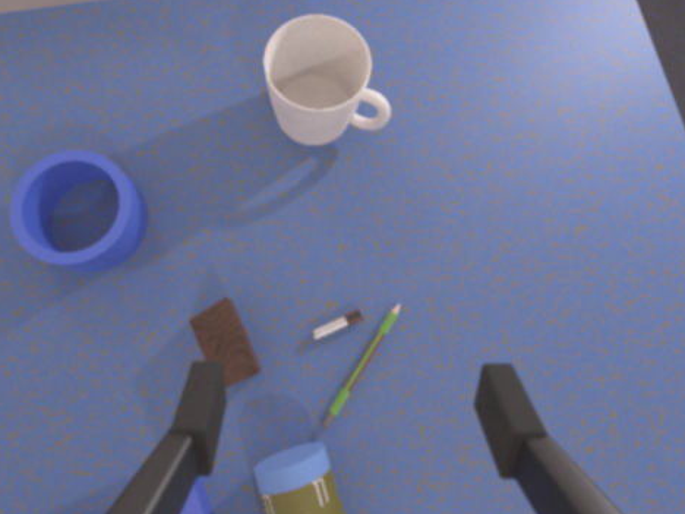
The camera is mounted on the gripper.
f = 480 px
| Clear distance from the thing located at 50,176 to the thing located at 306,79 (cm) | 13.6 |
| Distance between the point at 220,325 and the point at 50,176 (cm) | 18.9 |
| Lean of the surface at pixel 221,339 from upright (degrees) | 45 |
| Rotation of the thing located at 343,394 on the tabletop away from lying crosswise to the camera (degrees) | 57 |
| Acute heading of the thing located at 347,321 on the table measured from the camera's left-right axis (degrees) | 25 |
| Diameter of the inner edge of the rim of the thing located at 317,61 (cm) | 8.2 |
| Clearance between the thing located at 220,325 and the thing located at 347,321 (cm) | 5.1 |
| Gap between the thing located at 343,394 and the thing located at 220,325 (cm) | 6.4 |
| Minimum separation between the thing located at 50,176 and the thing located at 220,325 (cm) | 7.7 |
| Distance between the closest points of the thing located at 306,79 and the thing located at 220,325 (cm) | 15.3 |
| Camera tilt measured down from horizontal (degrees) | 79 |
